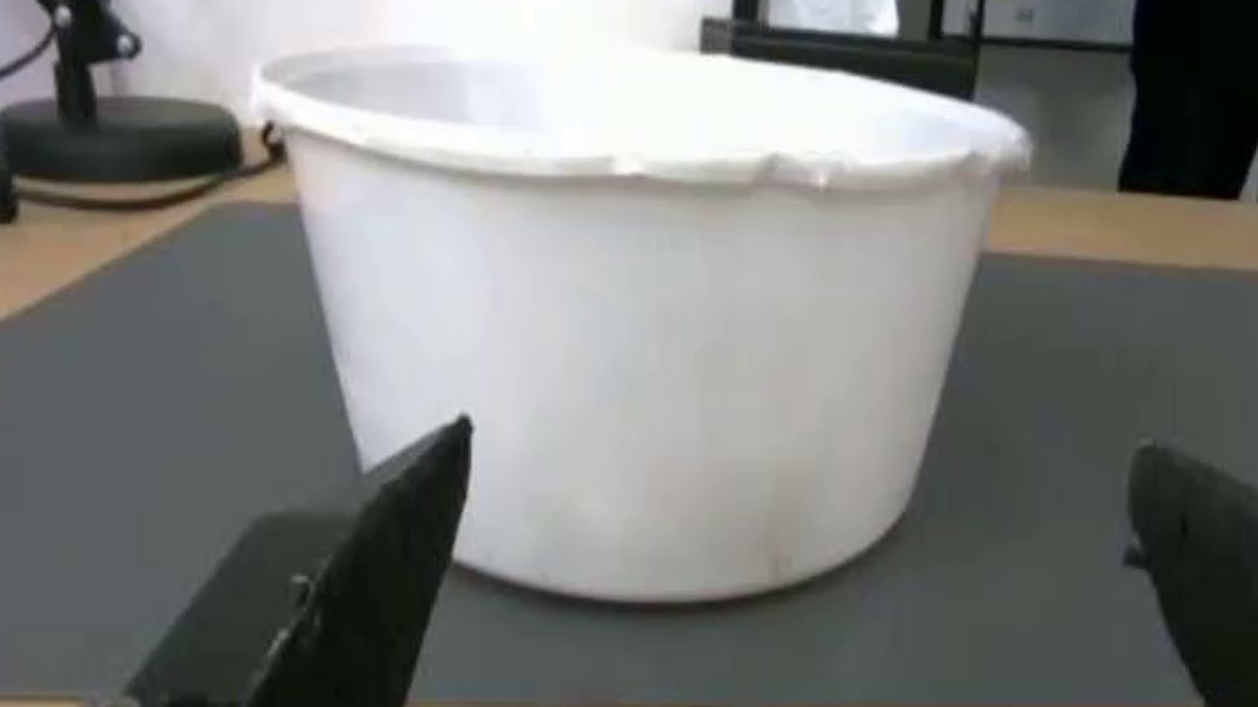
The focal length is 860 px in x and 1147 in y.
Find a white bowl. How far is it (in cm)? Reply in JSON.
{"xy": [681, 271], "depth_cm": 19.6}
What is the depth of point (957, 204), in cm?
22.5
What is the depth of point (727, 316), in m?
0.20
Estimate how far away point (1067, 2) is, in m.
2.75
